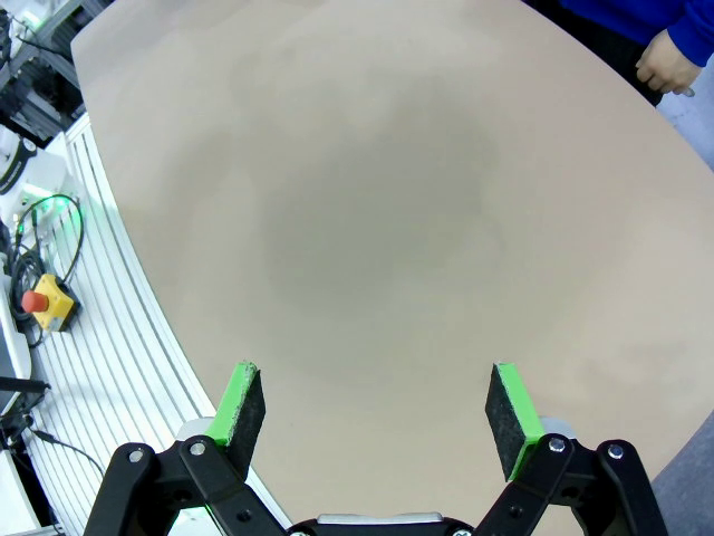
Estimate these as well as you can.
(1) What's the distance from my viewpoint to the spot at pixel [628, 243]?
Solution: It's 33.7 centimeters away.
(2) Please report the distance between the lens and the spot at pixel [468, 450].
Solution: The spot at pixel [468, 450] sits about 32.6 centimeters away.
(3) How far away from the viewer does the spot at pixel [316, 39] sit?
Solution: It's roughly 46.9 centimeters from the lens.
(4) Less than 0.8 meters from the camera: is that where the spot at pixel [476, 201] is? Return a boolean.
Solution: true
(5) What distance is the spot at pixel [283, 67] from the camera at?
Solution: It's roughly 46.6 centimeters from the lens.
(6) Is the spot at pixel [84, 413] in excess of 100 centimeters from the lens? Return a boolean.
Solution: false
